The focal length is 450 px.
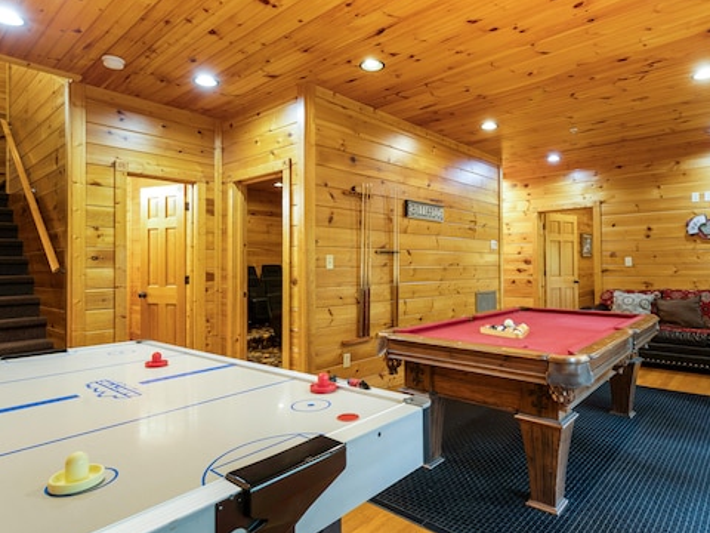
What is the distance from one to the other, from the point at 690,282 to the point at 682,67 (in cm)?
312

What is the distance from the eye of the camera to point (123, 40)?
302 cm

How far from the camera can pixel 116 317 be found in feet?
12.5

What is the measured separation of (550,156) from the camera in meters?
5.68

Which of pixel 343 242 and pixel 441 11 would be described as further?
pixel 343 242

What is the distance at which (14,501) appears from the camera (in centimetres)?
77

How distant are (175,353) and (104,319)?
202 cm

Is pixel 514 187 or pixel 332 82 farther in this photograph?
pixel 514 187

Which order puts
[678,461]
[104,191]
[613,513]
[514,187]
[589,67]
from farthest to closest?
[514,187] → [104,191] → [589,67] → [678,461] → [613,513]

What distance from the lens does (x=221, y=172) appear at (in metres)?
4.42

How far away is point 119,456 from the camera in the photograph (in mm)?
945

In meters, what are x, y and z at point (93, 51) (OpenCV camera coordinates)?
(-1.72, -1.43, 3.18)

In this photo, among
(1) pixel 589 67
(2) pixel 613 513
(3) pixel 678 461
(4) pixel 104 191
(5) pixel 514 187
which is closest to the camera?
(2) pixel 613 513

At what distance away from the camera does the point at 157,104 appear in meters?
4.10

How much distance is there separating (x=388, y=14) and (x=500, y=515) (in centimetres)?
267

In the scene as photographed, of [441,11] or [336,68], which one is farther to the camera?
[336,68]

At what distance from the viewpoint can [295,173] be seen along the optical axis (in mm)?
3636

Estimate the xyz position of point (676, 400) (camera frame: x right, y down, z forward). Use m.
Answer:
(2.74, 1.14, 3.64)

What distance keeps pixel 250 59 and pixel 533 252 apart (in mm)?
5047

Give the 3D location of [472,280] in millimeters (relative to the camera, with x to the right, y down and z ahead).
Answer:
(1384, 166, 5212)

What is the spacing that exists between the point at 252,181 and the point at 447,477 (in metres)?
2.94

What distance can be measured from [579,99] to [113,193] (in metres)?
3.98

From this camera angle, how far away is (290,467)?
80cm
